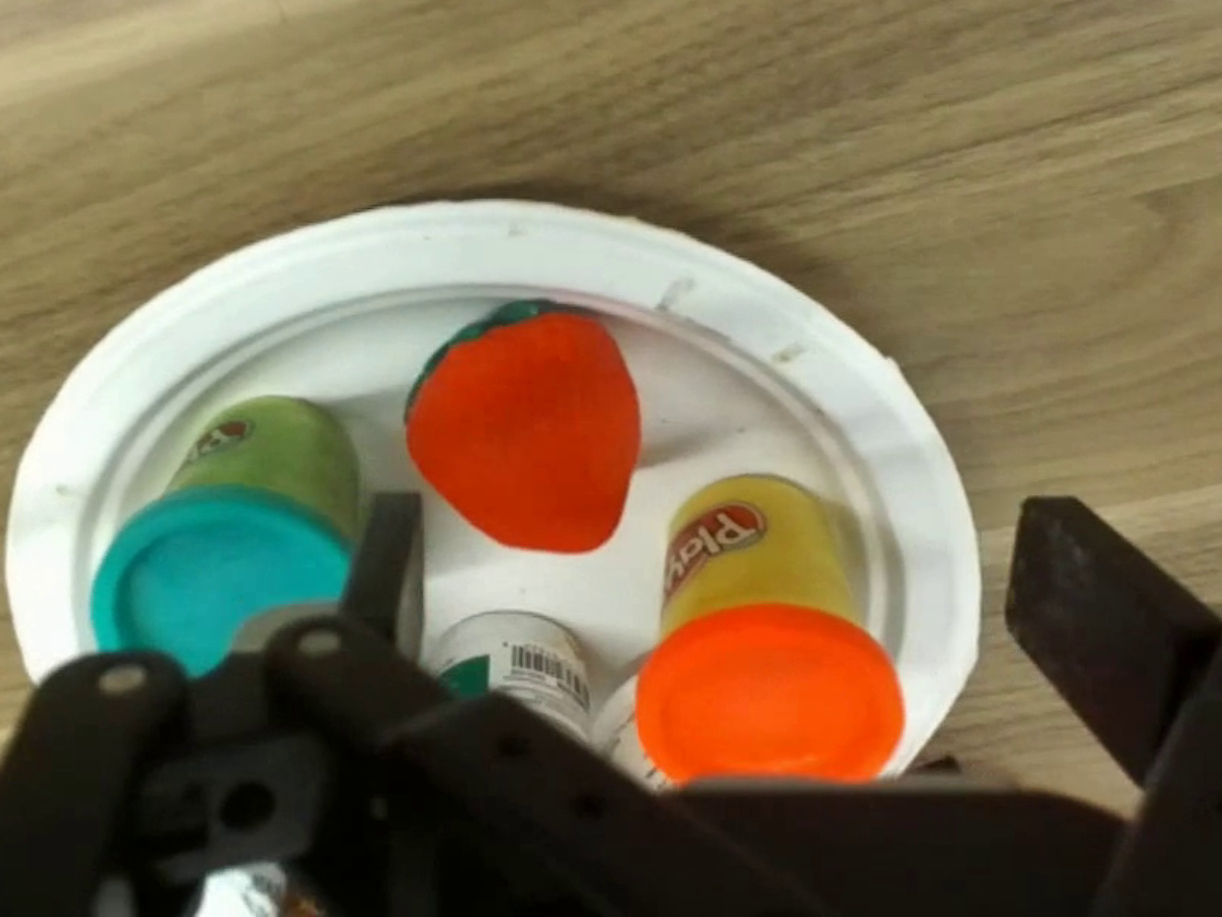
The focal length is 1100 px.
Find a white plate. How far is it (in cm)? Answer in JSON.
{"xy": [494, 231], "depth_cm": 20.0}
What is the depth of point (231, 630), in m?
0.20
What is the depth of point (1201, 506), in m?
0.26
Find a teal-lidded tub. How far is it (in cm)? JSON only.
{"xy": [208, 571], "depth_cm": 19.8}
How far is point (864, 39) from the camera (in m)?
0.20
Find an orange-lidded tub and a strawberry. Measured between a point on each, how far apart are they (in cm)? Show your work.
Orange-lidded tub: at (772, 691), depth ≈ 21.3 cm
Strawberry: at (524, 426), depth ≈ 19.9 cm
Difference across the image ≈ 7.1 cm
Depth difference = 21.3 − 19.9 = 1.4 cm
Total distance = √(difference across the image² + depth difference²) = √(7.1² + 1.4²) = 7.2 cm
